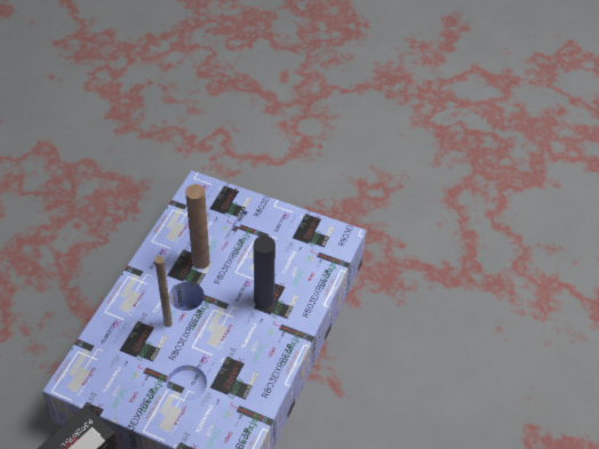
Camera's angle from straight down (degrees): 39
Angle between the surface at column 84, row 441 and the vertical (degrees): 90
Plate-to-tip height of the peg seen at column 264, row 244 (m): 0.055
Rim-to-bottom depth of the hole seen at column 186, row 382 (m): 0.005
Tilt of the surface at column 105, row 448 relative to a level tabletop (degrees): 89
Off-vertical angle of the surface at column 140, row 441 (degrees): 0
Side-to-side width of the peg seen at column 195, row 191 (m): 0.011
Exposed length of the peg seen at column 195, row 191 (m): 0.067
